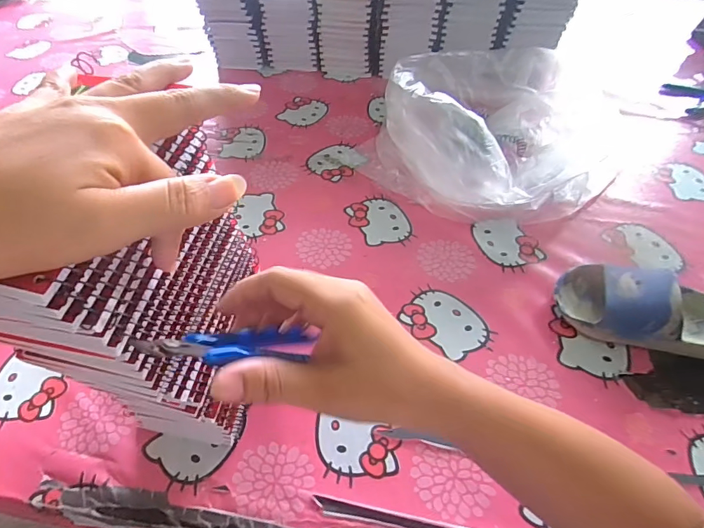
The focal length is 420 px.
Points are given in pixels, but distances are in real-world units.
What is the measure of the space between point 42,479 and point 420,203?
488mm

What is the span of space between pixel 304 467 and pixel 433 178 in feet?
1.197

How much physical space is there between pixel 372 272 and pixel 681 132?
0.576m

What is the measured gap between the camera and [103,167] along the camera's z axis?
14.5 cm

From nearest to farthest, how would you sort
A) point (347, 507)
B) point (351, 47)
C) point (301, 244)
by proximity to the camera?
point (347, 507) < point (301, 244) < point (351, 47)

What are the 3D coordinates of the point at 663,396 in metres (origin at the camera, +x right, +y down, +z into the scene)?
(0.289, 0.122, 0.422)

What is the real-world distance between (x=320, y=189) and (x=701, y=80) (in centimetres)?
81.4

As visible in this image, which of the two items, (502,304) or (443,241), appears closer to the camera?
(502,304)

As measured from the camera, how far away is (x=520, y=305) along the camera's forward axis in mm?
480

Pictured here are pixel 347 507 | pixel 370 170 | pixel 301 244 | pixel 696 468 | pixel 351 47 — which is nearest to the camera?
pixel 347 507

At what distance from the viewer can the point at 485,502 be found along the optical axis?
36.0cm

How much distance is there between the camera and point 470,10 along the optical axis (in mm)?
668

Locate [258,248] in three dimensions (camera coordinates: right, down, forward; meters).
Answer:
(-0.115, -0.020, 0.511)

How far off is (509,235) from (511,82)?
0.249 meters

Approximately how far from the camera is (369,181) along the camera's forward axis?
59.6 centimetres

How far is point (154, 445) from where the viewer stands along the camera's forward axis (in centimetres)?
37.3

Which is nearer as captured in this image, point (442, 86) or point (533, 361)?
point (533, 361)

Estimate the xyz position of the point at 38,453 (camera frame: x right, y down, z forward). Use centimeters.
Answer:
(-27.3, 16.4, 36.1)

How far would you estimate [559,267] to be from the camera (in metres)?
0.511

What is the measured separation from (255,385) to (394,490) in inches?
8.68

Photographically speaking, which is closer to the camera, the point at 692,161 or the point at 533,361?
the point at 533,361

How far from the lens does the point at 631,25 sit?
102.0cm

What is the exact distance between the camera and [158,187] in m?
0.154
